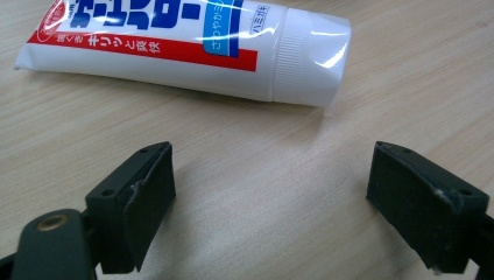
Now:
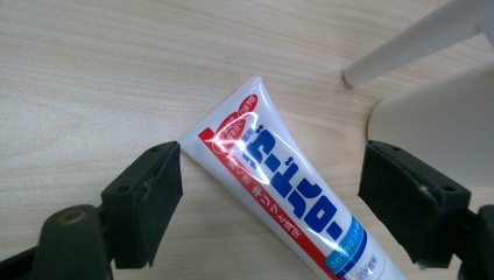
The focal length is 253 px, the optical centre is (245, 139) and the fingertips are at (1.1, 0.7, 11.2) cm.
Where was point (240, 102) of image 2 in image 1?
out of view
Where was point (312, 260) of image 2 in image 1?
[191, 63]
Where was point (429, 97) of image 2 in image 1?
out of view
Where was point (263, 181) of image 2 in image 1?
[96, 28]
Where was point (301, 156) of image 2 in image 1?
out of view
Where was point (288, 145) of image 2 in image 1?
out of view
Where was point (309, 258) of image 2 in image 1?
[185, 64]
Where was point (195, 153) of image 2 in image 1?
[32, 61]
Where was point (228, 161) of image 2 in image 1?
[57, 38]
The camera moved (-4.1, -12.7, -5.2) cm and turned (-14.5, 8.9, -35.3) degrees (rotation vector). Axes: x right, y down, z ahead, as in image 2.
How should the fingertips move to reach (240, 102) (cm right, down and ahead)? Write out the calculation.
Match in image 1: out of view, so can't triangulate
Estimated depth ≈ 14.2 cm
Right of the camera = (x - centre x) * depth / focal length = (240 - 245) * 14.2 / 253 = -0.3 cm
Down from the camera = (y - centre y) * depth / focal length = (102 - 139) * 14.2 / 253 = -2.1 cm
Offset = (right, down, depth) - fingertips = (-0.3, -2.1, 14.2) - (1.1, 0.7, 11.2) = (-1.4, -2.8, 3.0) cm
Would closing now pinch that exact spot? no
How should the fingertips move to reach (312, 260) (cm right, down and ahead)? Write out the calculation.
Match in image 1: (191, 63)
Lens distortion: small
Without the rotation = (191, 63) rotated by (14.5, -8.9, 35.3) degrees = (226, -49)
Parallax in y = -49 - 260 = -309 px
Pixels from centre = -49 - 139 = -188 px
Depth = (focal length * move down - pixels from centre * move ahead) / parallax = (253 * (-12.7) - (-188) * (-5.2)) / (-309) = (-3213.1 - 977.6) / (-309) = -4190.7 / (-309) = 13.6 cm
Right of the camera = (x - centre x) * depth / focal length = (312 - 245) * 13.6 / 253 = 3.6 cm
Down from the camera = (y - centre y) * depth / focal length = (260 - 139) * 13.6 / 253 = 6.5 cm
Offset = (right, down, depth) - fingertips = (3.6, 6.5, 13.6) - (1.1, 0.7, 11.2) = (2.5, 5.8, 2.4) cm
Would closing now pinch that exact spot? no
